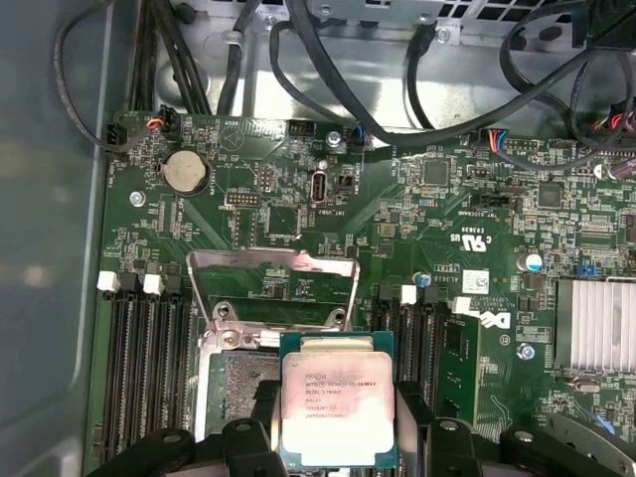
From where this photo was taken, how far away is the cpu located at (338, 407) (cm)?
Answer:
Somewhere near 15.1 centimetres.
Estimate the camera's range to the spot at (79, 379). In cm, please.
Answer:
Roughly 18.3 centimetres.
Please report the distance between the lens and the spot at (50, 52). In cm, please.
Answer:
Its depth is about 15.1 centimetres.
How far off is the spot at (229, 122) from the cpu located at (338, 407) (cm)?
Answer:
Looks like 14.1 centimetres.
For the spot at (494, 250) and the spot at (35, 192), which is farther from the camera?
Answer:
The spot at (494, 250) lies farther out.
